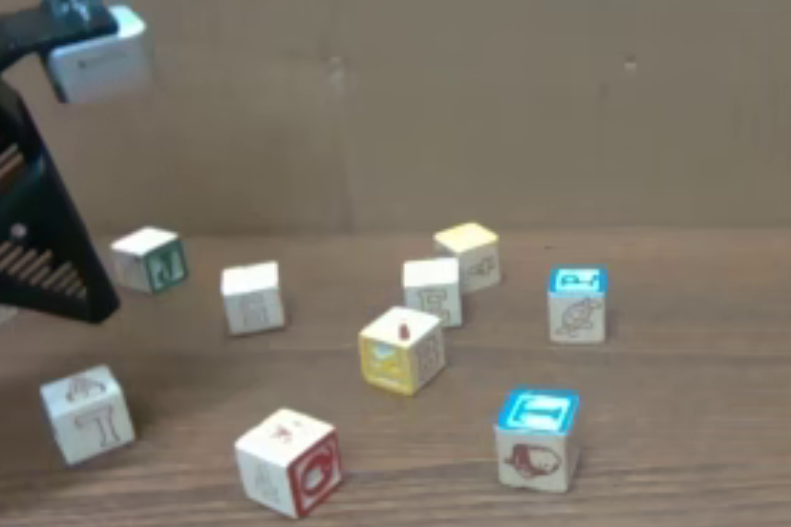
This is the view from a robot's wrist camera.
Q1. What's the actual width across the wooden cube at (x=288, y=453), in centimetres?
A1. Probably around 4.4 centimetres.

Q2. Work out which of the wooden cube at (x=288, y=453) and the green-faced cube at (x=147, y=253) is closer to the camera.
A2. the wooden cube

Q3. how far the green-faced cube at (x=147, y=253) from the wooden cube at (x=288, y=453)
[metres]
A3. roughly 0.248 metres

